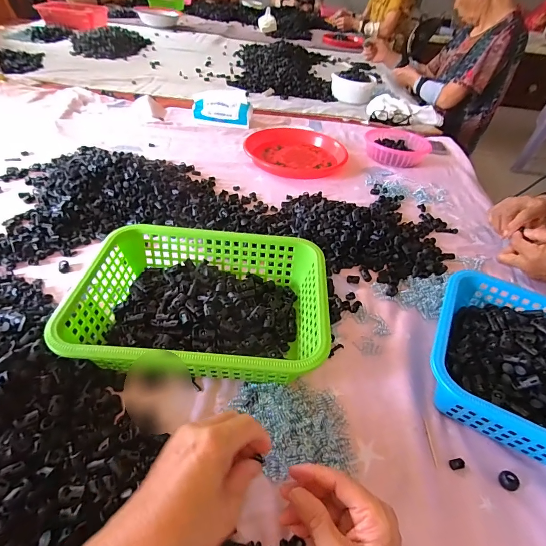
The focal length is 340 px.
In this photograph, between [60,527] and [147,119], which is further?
[147,119]

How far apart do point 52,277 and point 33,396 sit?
0.224 meters

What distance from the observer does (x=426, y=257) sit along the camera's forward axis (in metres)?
0.593

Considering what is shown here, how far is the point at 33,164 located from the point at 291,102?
84.7 cm

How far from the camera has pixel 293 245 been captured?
19.56 inches

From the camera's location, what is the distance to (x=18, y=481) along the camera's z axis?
0.938 feet

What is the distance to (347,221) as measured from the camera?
0.606 m

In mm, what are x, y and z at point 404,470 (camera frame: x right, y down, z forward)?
(136, 204, 355)

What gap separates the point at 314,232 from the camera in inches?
23.65

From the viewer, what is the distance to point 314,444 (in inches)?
14.02

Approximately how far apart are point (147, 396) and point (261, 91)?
1155 mm

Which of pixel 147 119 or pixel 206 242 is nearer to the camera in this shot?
pixel 206 242

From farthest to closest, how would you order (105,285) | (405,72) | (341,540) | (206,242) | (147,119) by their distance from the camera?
(405,72) → (147,119) → (206,242) → (105,285) → (341,540)

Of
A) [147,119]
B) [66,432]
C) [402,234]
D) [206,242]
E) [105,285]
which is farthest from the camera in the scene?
[147,119]

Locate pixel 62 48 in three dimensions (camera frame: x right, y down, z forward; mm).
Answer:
(-864, -922, 1408)

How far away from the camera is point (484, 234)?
2.288ft

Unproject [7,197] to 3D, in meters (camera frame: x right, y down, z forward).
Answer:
(-0.498, -0.141, 0.644)

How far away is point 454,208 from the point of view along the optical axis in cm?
76.1

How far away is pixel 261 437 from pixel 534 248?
1.752 ft

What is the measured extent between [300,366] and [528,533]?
26.4 cm

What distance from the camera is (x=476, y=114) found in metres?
1.295

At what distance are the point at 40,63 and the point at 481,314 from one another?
1.636 metres

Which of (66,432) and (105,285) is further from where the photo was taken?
(105,285)
